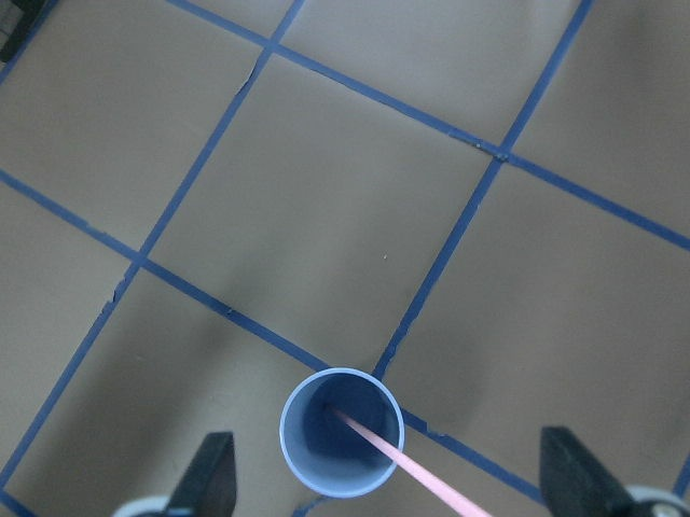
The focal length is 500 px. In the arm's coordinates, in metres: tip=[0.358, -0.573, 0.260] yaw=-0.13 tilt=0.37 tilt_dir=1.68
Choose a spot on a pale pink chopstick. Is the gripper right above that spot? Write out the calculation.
Pale pink chopstick: pixel (399, 458)
Where the gripper would land: (391, 411)
Error right in the image ≈ 0.004 m
Error up in the image ≈ -0.026 m
Image right, in the arm's axes = (cos(yaw), sin(yaw)) = (cos(-0.13), sin(-0.13)) = (0.992, -0.130)
Image up, in the arm's axes = (-sin(yaw), cos(yaw)) = (0.130, 0.992)
Move = error right × image right + error up × image up = 0.004 × (0.992, -0.130) + (-0.026) × (0.130, 0.992) = (0.001, -0.026) m
New position = tip + move = (0.358, -0.573) + (0.001, -0.026) = (0.359, -0.599) m
Distance to move = √(0.001² + (-0.026)²) = 0.026 m
Lined up (within 0.02 m)? 0.026 ≥ 0.02, so no
